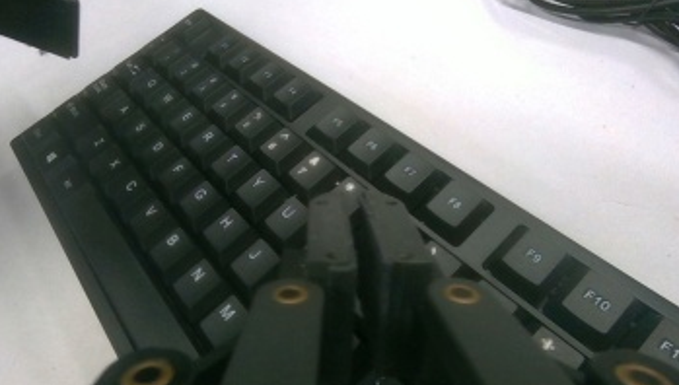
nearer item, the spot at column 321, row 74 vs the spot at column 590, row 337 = spot at column 590, row 337
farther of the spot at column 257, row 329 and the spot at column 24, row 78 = spot at column 24, row 78
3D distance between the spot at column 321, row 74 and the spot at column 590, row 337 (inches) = 6.5
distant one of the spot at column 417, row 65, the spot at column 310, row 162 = spot at column 417, row 65
